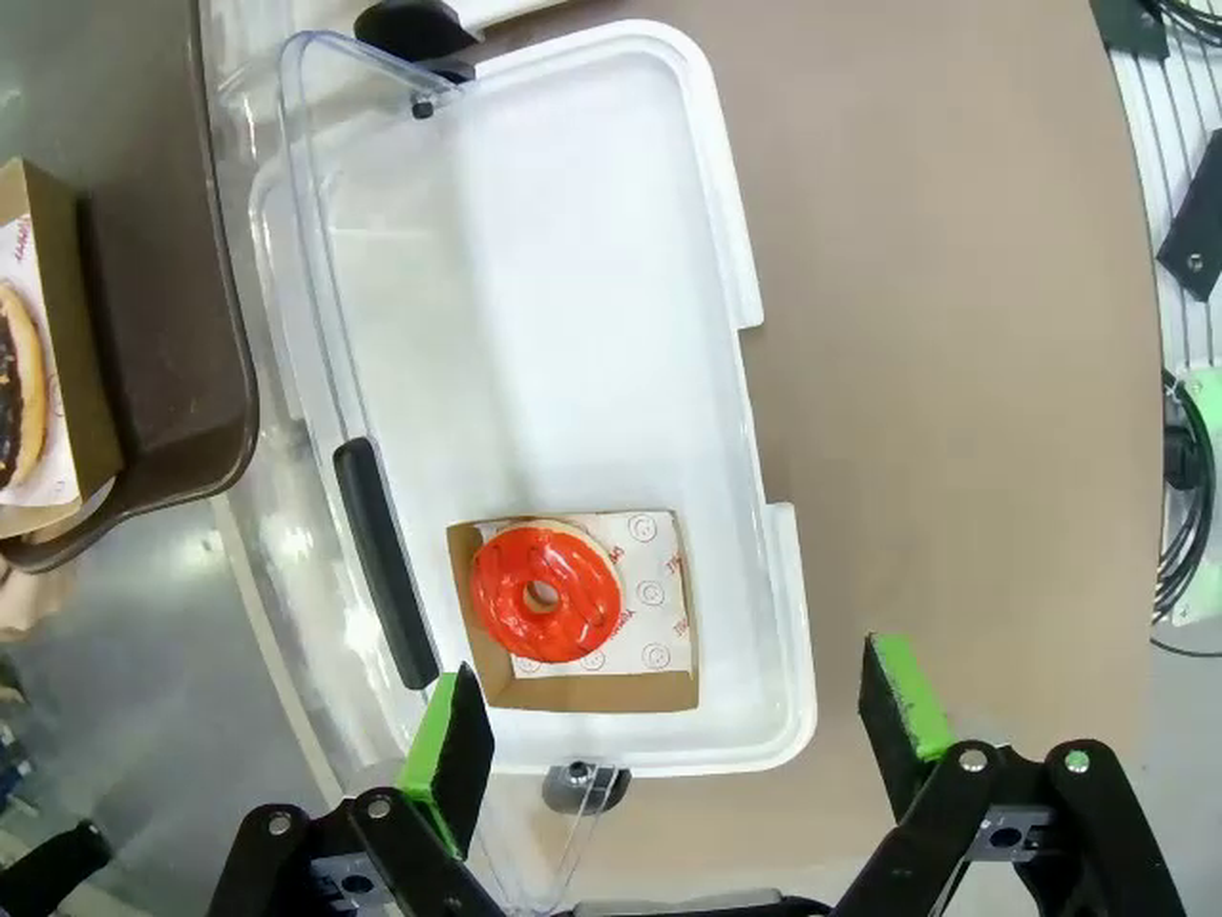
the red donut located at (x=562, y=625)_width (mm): 92
